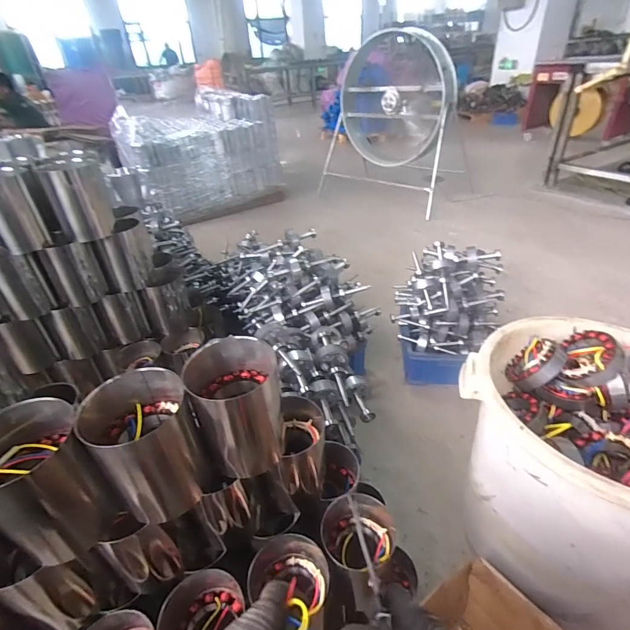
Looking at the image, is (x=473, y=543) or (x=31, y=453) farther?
(x=473, y=543)

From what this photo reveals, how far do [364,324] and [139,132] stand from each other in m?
2.079

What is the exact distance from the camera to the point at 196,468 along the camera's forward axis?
0.519 m

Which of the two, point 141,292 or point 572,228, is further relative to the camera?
point 572,228

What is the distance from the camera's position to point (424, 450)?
1092 millimetres

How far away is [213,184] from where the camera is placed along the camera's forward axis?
8.623ft

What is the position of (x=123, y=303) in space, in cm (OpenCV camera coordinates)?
(-52.2, -3.2, 102.8)

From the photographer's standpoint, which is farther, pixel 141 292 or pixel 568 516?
pixel 141 292

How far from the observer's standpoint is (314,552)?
662 mm

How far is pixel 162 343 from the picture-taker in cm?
106.9

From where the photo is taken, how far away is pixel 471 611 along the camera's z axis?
28.58 inches

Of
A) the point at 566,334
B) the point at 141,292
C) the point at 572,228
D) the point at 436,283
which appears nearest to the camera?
the point at 566,334

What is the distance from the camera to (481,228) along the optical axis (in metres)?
2.336

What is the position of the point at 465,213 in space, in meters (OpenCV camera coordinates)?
(0.998, -0.677, 2.505)

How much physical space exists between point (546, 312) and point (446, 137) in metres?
1.354

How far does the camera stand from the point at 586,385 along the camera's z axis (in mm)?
698

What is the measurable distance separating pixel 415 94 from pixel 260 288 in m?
2.005

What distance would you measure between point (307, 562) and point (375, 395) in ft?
2.255

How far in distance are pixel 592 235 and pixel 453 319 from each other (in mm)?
1589

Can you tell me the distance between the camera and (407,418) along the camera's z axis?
3.912 ft

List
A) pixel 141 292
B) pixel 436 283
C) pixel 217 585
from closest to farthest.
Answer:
pixel 217 585 < pixel 141 292 < pixel 436 283

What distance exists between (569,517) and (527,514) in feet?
0.255

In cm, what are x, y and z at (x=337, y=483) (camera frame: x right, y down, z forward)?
(4.5, 34.1, 76.3)
